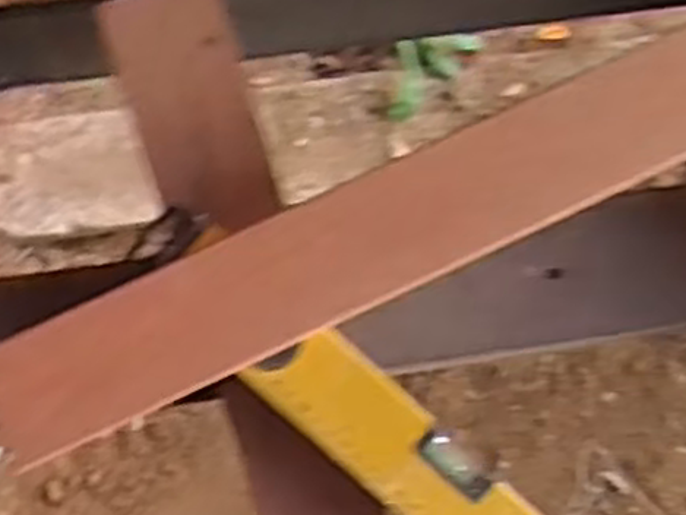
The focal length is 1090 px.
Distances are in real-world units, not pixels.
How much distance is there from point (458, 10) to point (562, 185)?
326 millimetres

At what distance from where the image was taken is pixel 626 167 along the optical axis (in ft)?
2.031

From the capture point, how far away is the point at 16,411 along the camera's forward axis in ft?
1.745

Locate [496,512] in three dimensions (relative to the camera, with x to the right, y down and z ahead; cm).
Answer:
(8.1, 13.7, 58.1)

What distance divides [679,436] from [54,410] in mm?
1290

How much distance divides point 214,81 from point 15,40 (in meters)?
0.244

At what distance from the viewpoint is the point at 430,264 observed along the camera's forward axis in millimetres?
595

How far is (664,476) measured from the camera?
1.616 meters

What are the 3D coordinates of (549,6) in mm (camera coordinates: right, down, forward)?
(152, -186, 884)

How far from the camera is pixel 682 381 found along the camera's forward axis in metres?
1.624

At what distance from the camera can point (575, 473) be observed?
1.545 metres

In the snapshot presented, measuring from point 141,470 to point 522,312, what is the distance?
0.902m

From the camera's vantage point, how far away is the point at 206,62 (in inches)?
23.85

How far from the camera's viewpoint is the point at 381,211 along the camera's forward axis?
23.37 inches

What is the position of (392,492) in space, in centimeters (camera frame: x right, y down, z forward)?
(2.6, 12.6, 58.0)

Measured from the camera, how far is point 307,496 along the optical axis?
1.946ft
